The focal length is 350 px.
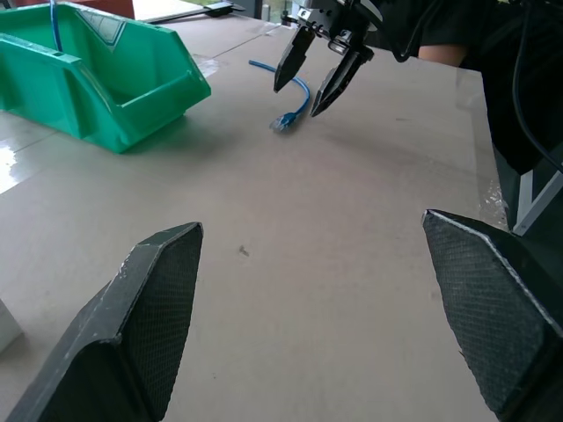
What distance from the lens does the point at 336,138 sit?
0.362 metres

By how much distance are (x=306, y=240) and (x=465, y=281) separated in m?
0.163

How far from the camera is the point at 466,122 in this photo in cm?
43.3

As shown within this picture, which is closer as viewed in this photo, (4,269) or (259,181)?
(4,269)

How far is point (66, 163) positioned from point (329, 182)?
21.8 centimetres

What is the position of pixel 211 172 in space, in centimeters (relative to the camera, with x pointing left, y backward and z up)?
(5.9, -29.3, 3.2)

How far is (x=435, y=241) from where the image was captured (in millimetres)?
95

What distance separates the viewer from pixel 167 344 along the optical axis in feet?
0.241

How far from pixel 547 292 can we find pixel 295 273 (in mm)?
163

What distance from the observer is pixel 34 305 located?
0.598ft

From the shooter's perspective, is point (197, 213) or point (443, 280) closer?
point (443, 280)

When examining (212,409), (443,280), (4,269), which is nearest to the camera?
(443,280)

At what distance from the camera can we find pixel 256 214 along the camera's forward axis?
0.842ft

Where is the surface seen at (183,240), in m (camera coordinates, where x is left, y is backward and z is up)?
(0.024, -0.086, -0.007)

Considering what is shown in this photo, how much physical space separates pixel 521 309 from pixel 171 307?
0.069 meters

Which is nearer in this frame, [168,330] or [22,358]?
[168,330]

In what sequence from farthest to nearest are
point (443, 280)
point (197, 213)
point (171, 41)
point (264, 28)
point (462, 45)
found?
point (462, 45) → point (264, 28) → point (171, 41) → point (197, 213) → point (443, 280)

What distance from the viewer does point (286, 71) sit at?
357 mm

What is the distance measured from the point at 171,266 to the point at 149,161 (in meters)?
0.243

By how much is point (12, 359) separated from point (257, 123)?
0.927ft

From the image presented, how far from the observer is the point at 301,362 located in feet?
0.569

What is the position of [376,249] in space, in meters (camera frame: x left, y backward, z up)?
(-0.065, -0.242, -0.026)

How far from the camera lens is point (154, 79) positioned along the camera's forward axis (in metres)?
0.358
